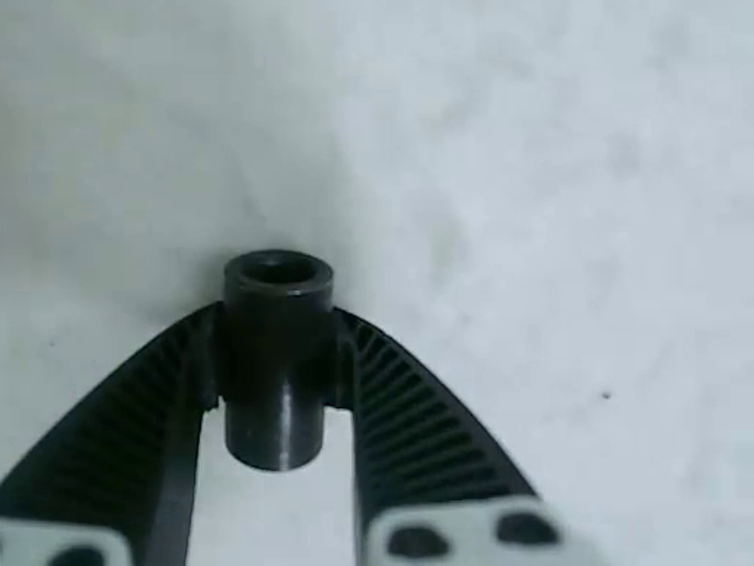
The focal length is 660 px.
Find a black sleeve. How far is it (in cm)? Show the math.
Location: (279, 359)
Edge pixels: (275, 250), (275, 470)
Span in pixels = 470 - 250 = 220 px
Physical span ~ 4.2 cm
Depth = focal length * physical span / span in pixels = 660 * 4.2 / 220 = 12.6 cm
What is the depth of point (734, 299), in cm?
13.4
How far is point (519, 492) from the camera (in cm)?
8.7
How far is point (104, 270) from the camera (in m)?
0.138
